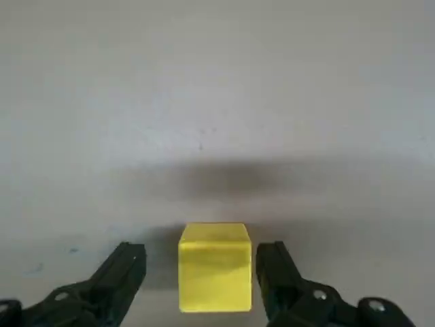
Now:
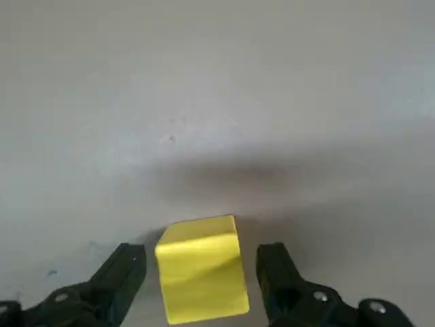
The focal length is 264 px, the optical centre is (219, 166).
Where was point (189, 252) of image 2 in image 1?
[206, 252]
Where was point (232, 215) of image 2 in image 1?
[243, 223]
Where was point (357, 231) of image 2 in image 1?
[351, 251]
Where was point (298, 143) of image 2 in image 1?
[310, 166]
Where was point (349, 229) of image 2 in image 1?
[344, 249]
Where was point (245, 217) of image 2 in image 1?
[254, 225]
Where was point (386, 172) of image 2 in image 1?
[384, 202]
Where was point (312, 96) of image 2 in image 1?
[330, 125]
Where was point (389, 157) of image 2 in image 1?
[389, 189]
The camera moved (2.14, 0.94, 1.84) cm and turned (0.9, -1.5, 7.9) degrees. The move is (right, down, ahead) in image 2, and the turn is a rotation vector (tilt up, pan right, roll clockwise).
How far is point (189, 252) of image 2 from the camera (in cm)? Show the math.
In image 1: (206, 252)
Lens distortion: small
Corrected for the turn = (206, 252) rotated by (-0.9, 1.5, -7.9) degrees = (225, 257)
Disparity in x = 225 - 189 = 36 px
Pixels from centre = 225 - 219 = 6 px
Depth = (focal length · move right - pixels from centre · move ahead) / disparity = (264 · 2.14 - 6 · 1.84) / 36 = (564.96 - 11.04) / 36 = 553.92 / 36 = 15.4 cm
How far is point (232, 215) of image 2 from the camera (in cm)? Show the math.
In image 1: (243, 223)
Lens distortion: small
Corrected for the turn = (243, 223) rotated by (-0.9, 1.5, -7.9) degrees = (258, 223)
Disparity in x = 258 - 232 = 26 px
Pixels from centre = 258 - 219 = 39 px
Depth = (focal length · move right - pixels from centre · move ahead) / disparity = (264 · 2.14 - 39 · 1.84) / 26 = (564.96 - 71.76) / 26 = 493.2 / 26 = 19.0 cm
